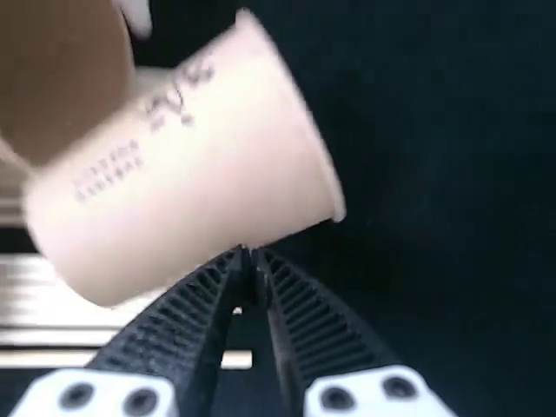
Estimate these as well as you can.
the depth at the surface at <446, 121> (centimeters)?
Close to 18 centimeters.
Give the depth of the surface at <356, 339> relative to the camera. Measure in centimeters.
About 9 centimeters.
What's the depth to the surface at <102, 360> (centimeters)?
I'd estimate 9 centimeters.
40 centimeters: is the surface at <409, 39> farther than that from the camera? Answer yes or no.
no
